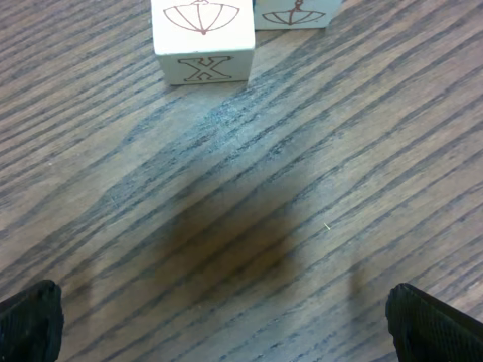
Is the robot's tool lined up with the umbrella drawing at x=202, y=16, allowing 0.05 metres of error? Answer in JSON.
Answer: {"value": false}
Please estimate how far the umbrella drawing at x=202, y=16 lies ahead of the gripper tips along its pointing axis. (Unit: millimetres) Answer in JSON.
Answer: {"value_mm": 33}
